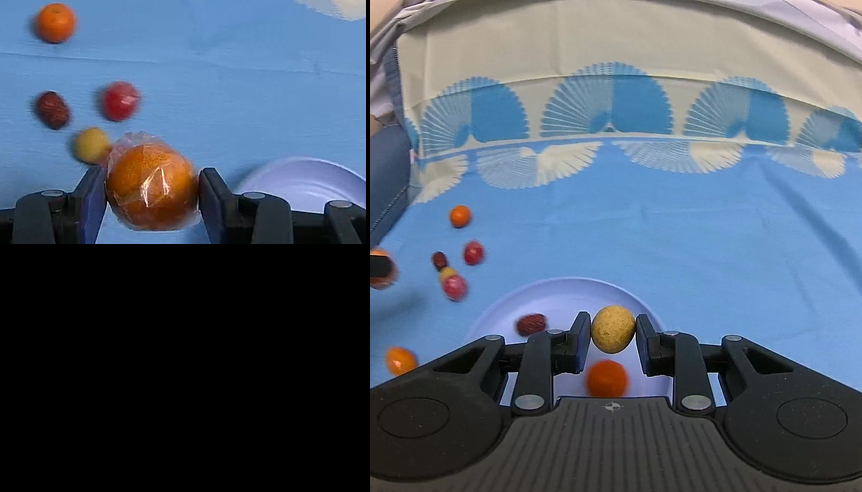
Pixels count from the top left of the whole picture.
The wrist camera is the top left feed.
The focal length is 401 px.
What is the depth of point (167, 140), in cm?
33.8
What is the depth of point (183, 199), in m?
0.14
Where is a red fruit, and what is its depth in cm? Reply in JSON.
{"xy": [120, 101], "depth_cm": 32.8}
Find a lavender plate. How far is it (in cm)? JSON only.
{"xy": [317, 182], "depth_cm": 33.0}
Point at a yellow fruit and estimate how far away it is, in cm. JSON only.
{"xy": [91, 145], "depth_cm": 29.4}
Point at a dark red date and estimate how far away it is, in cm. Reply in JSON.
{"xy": [52, 108], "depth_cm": 30.7}
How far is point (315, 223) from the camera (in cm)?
9.1
